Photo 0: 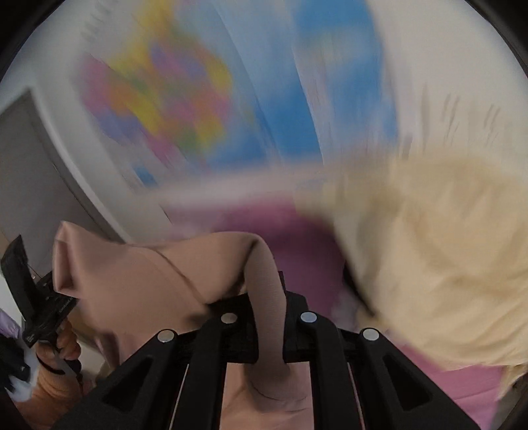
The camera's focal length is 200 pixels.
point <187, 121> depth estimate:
0.339 meters
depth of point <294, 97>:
0.244 meters
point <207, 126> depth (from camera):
0.336 meters
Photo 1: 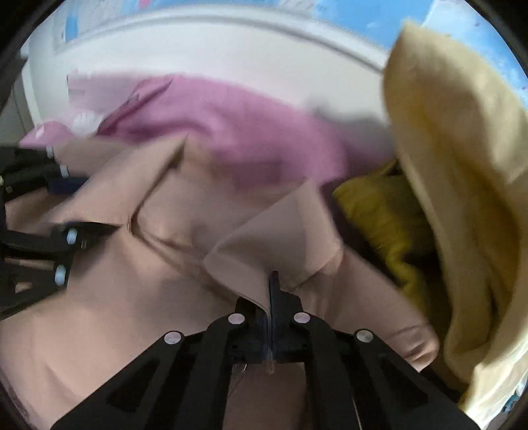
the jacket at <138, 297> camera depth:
0.101 meters
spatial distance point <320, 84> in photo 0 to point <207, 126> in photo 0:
0.220 meters
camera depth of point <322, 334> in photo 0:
0.064 meters
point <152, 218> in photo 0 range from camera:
0.736 meters
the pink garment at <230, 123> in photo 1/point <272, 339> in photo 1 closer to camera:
point <272, 339> in photo 1
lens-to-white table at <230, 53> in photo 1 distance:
0.131 meters
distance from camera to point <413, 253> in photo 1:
0.099 meters
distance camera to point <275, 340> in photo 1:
0.067 meters
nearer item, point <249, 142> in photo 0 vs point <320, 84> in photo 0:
point <320, 84> in photo 0
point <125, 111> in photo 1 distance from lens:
0.185 meters
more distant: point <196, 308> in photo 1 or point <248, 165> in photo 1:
point <248, 165> in photo 1
